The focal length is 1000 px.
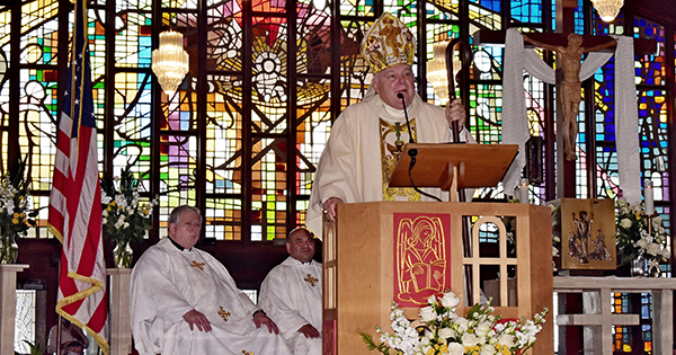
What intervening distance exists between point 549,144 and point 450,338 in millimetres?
7906

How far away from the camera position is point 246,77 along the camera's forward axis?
36.4 feet

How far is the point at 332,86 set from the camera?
11227 mm

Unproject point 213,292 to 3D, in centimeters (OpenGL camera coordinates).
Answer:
(-100, -92, -801)

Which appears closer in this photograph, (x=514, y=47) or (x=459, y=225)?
(x=459, y=225)

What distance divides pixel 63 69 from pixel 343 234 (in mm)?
7436

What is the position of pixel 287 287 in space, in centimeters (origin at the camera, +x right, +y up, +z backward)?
(-43, -94, -850)

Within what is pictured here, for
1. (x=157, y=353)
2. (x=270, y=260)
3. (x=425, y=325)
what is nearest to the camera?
(x=425, y=325)

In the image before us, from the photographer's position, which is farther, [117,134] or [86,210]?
[117,134]

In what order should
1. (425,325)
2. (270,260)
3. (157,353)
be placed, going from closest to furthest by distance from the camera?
(425,325) < (157,353) < (270,260)

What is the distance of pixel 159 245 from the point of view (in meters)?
8.11

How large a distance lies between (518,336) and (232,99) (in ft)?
25.0

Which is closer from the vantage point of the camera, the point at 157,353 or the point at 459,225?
the point at 459,225

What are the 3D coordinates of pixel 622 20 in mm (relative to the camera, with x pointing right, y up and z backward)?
(3373, 1857, -11852)

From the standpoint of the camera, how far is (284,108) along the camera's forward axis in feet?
36.7

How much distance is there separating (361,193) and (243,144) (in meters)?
5.85

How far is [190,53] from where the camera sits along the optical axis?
11.1 metres

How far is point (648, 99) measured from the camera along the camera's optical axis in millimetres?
11828

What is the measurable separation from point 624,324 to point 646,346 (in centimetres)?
402

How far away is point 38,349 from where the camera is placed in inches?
307

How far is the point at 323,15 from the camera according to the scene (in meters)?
11.5

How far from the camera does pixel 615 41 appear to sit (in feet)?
28.6

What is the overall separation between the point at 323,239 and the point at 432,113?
119 cm
